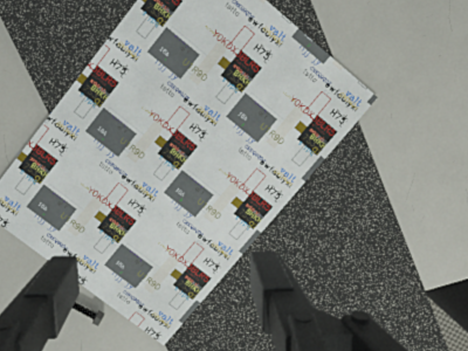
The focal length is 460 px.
> Determine the left-right offset of the bolt at column 89, row 314 from the fingertips. Tell me briefly.
8.2 cm left, approximately.
> Determine the left-right offset of pixel column 115, row 319 from the fingertips. Tell me briefly.
6.0 cm left, approximately.
> Determine the left-right offset of pixel column 403, row 60 from the fingertips. Tell me briefly.
19.3 cm right, approximately.
> Determine the left-right offset of pixel column 275, row 25 from the fingertips. Tell me briefly.
8.2 cm right, approximately.
> If I want the fingers aimed exactly at the sheet of paper at column 178, row 143, how do I shift them without going forward? Tell me briefly.
Just 0.0 cm right and 1.3 cm up.
> I'd like the distance from the camera to pixel column 115, row 319. Tell me briefly.
Looks like 42.7 cm.
> How far forward must the end effector still travel before its fingertips come level with the bolt at column 89, row 314? Tell me briefly.
Around 22.8 cm to go.
> Determine the vertical component, in the gripper camera image, of the bolt at column 89, row 314's offset from the gripper's pointing line. Tell me briefly.
14.3 cm down in the tool frame.
